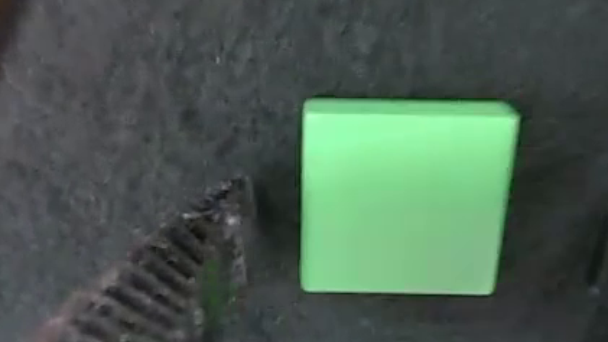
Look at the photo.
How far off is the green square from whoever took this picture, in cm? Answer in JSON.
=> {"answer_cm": 11.0}
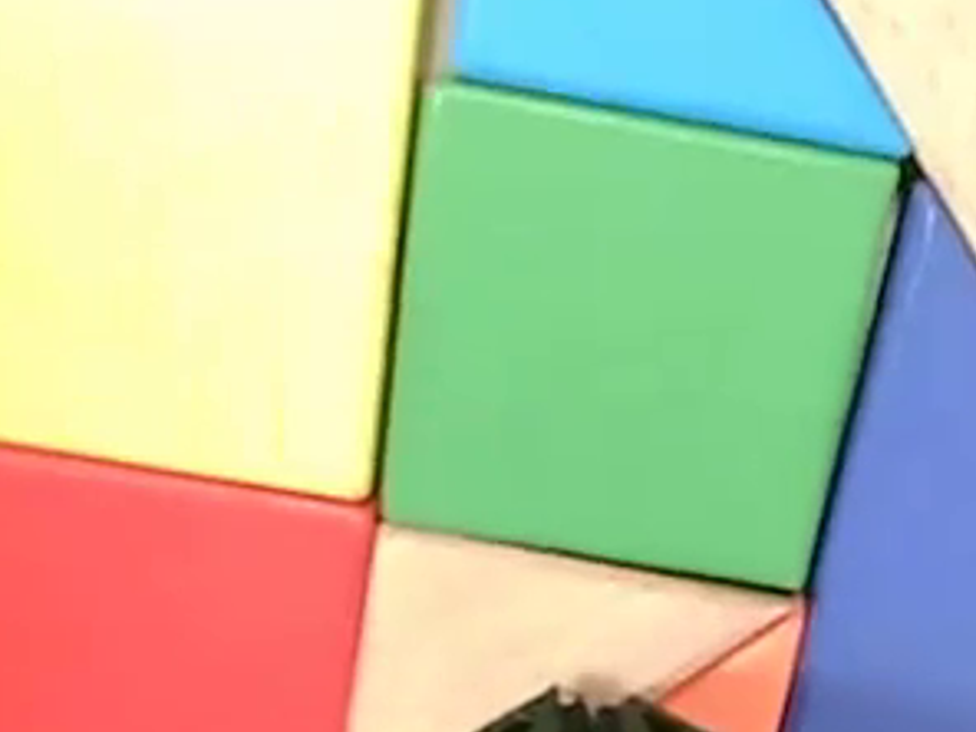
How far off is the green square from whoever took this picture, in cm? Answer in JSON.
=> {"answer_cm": 11.6}
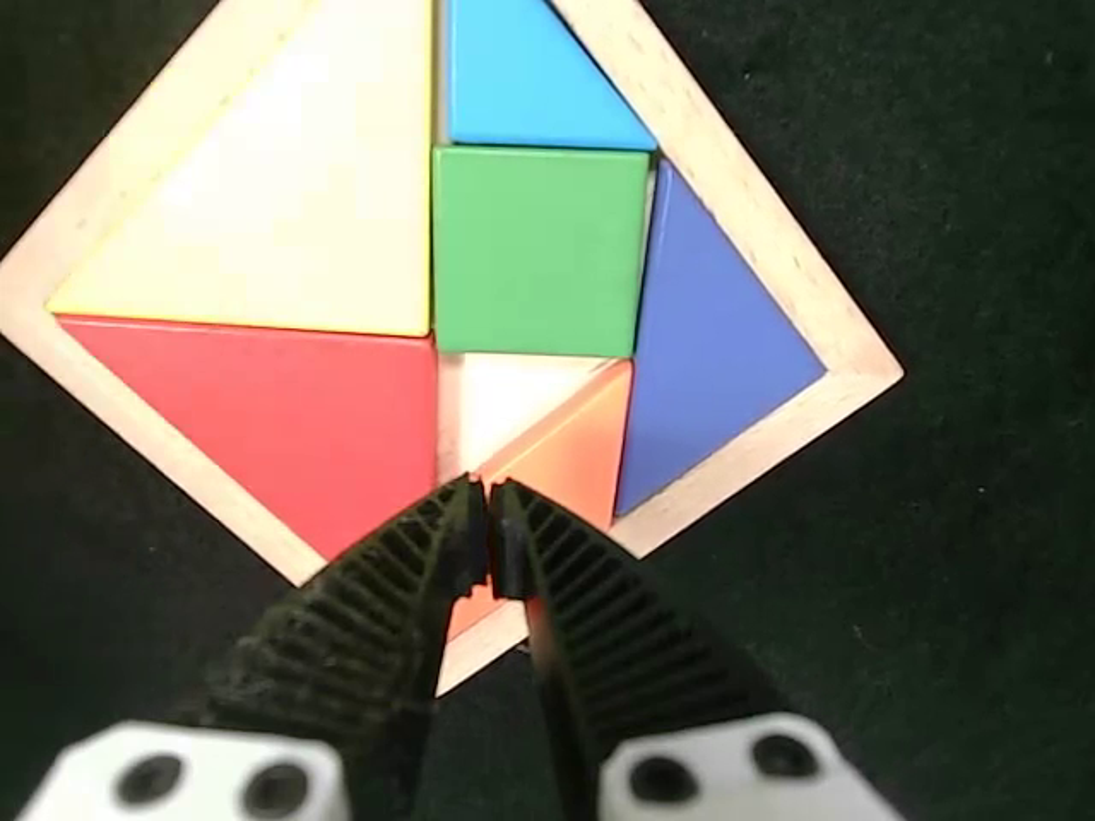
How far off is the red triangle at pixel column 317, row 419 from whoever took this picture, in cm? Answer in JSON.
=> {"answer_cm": 14.9}
